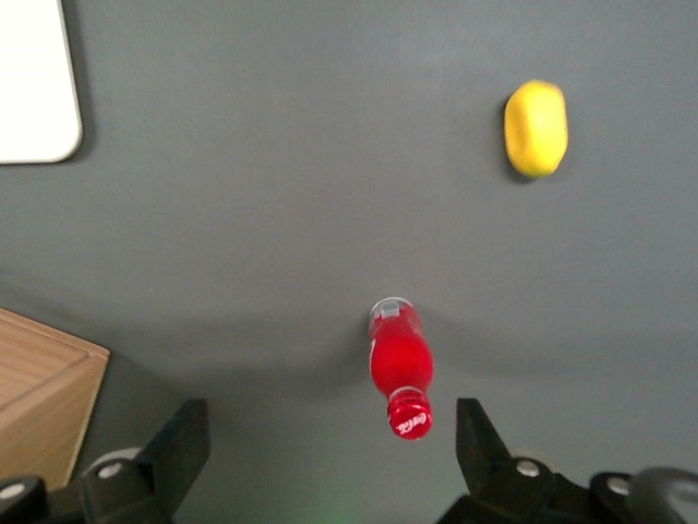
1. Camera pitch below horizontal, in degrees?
78
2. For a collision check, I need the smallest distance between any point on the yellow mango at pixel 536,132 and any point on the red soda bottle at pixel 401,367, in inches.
6.2
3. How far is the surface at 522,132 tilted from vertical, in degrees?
23
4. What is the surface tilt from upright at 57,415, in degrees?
1
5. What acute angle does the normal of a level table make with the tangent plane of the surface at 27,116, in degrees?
89
